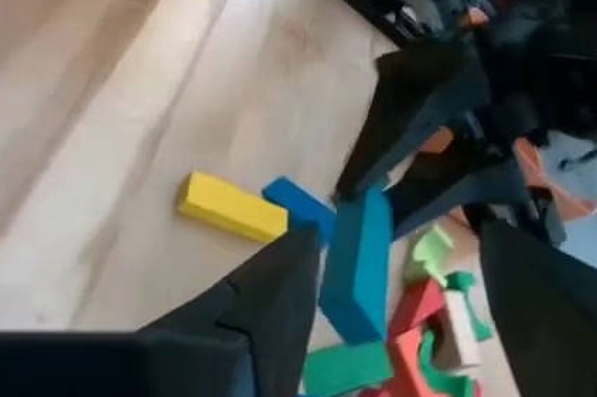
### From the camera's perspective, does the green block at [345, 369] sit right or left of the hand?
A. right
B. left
B

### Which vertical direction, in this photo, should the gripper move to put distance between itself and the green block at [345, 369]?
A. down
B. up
B

